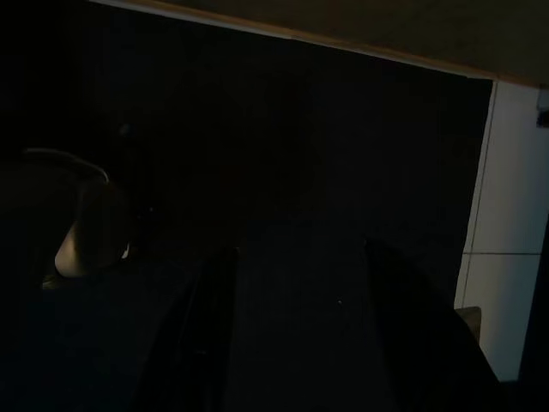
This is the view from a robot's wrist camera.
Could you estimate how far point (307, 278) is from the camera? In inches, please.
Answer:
about 29.3 inches
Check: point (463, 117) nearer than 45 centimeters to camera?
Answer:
no
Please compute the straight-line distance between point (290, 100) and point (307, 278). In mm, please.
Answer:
about 372 millimeters
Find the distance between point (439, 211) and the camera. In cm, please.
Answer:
about 81.4 centimeters
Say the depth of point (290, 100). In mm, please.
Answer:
about 680 millimeters
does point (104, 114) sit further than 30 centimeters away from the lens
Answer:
yes
